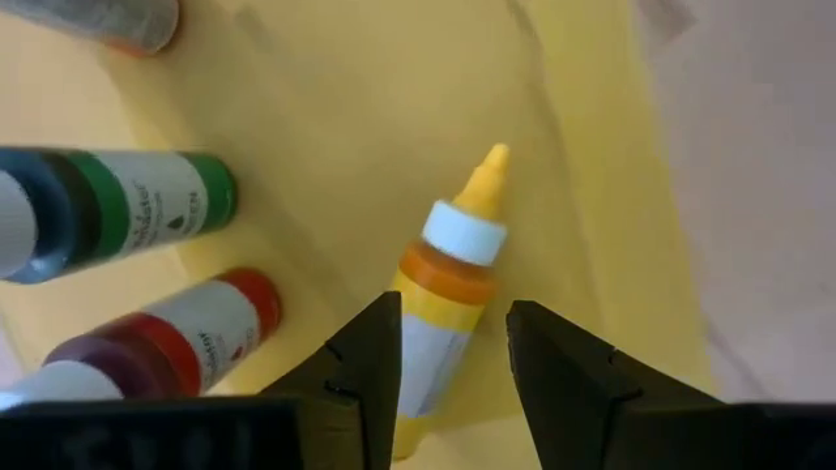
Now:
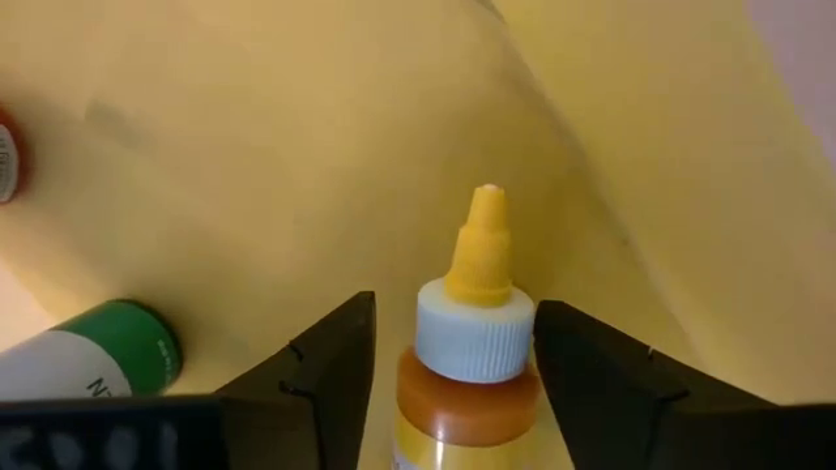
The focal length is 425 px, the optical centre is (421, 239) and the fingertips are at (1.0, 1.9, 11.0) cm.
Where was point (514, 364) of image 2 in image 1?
[486, 256]
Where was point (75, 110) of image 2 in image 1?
[228, 5]
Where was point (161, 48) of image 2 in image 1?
out of view
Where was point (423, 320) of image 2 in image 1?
[434, 215]
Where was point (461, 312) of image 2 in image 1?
[461, 216]
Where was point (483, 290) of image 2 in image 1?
[479, 210]
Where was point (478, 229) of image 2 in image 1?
[488, 170]
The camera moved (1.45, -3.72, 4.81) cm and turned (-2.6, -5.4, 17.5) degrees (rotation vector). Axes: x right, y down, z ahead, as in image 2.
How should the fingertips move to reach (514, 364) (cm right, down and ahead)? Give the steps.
In image 1: (486, 256)
Lens distortion: small
Without the rotation = (486, 256) rotated by (2.6, 5.4, -17.5) degrees = (526, 210)
Parallax in y = 210 - 364 = -154 px
Pixels from centre = 210 - 239 = -29 px
Depth = (focal length * move down - pixels from centre * move ahead) / parallax = (425 * (-3.72) - (-29) * 4.81) / (-154) = (-1581 - (-139.49)) / (-154) = -1441.51 / (-154) = 9.4 cm
Right of the camera = (x - centre x) * depth / focal length = (514 - 421) * 9.4 / 425 = 2.1 cm
Down from the camera = (y - centre y) * depth / focal length = (364 - 239) * 9.4 / 425 = 2.8 cm
Offset = (right, down, depth) - fingertips = (2.1, 2.8, 9.4) - (1.0, 1.9, 11.0) = (1.1, 0.9, -1.6) cm
Is that point where the fingertips would close? yes
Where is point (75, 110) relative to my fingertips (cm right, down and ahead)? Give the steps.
In image 1: (228, 5)
Lens distortion: small
Without the rotation = (228, 5) rotated by (2.6, 5.4, -17.5) degrees = (208, 53)
Parallax in x = 208 - 75 = 133 px
Pixels from centre = 208 - 421 = -213 px
Depth = (focal length * move right - pixels from centre * move ahead) / parallax = (425 * 1.45 - (-213) * 4.81) / 133 = (616.25 - (-1024.53)) / 133 = 1640.78 / 133 = 12.3 cm
Right of the camera: about -10.2 cm
Down from the camera: about -3.8 cm
Offset = (right, down, depth) - fingertips = (-10.2, -3.8, 12.3) - (1.0, 1.9, 11.0) = (-11.2, -5.7, 1.3) cm
Is that point where the fingertips would close? no
